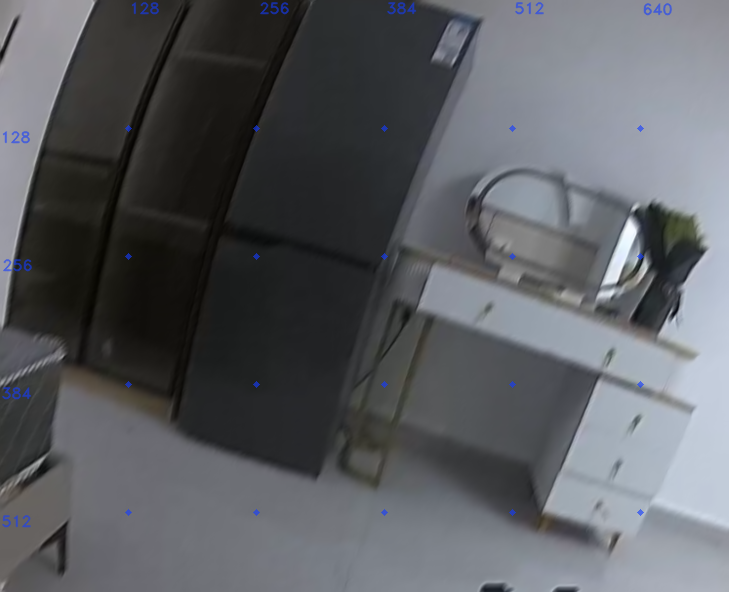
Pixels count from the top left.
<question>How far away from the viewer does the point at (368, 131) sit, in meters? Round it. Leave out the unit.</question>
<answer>1.6</answer>
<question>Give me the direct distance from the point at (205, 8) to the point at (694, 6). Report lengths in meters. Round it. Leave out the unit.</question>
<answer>1.7</answer>
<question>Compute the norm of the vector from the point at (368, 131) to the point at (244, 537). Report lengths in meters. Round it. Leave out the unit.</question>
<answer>1.1</answer>
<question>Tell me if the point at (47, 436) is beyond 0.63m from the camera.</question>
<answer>Yes</answer>
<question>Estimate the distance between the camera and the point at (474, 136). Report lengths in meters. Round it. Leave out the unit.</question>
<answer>2.1</answer>
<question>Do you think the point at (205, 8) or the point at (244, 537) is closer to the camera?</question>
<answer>point at (244, 537)</answer>
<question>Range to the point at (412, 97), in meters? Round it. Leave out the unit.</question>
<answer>1.6</answer>
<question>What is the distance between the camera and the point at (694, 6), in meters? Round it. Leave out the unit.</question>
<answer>1.9</answer>
